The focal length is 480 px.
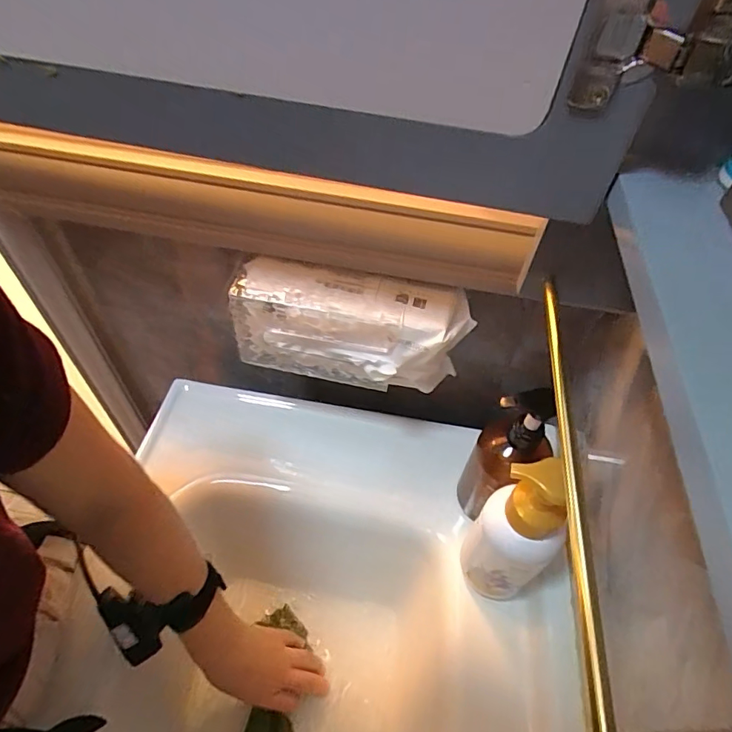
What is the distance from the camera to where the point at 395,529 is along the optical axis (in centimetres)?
57.9

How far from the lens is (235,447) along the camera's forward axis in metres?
0.645

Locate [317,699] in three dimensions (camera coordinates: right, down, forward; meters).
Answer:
(-0.056, 0.388, 0.559)

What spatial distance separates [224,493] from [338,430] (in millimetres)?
161

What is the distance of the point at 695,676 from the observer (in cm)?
29.6

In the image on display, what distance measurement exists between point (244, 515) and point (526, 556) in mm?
349

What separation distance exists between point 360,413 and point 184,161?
0.356 m

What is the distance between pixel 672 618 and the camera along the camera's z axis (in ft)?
1.072

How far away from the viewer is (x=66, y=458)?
0.344 metres

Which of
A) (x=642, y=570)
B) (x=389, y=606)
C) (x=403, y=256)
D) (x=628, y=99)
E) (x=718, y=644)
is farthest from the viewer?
(x=389, y=606)

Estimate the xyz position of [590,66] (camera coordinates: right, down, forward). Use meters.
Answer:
(0.119, -0.159, 0.255)

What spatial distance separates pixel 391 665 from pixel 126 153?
2.008 feet

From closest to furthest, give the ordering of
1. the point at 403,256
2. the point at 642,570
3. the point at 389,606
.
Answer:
the point at 642,570 → the point at 403,256 → the point at 389,606

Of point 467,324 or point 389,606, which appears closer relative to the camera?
point 467,324

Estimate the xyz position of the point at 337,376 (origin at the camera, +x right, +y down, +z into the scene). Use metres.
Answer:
(-0.032, 0.011, 0.536)

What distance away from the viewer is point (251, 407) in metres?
0.644

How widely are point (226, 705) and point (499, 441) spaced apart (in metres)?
0.461

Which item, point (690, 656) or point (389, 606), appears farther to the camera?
point (389, 606)

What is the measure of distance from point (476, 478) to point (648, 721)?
244mm

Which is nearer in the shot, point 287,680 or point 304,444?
point 287,680

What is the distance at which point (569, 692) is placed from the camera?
0.446 m

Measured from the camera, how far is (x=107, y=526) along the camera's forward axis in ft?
1.218

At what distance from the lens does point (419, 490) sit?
616 millimetres
